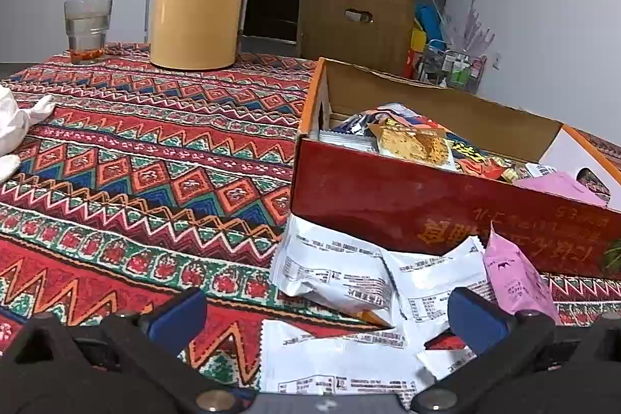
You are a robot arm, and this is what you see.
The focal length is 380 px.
1. Where along the depth axis is the pink packet at pixel <518, 285>, counting from the camera in cm? Roughly is fine.
Approximately 18 cm.
2. Which is the far one, the cardboard box at pixel <349, 22> or the white packet at pixel <321, 264>?
The cardboard box.
3. Give your best guess for how wide the white packet at pixel <321, 264> is. I need it in cm. Roughly is fine.
Approximately 7 cm.
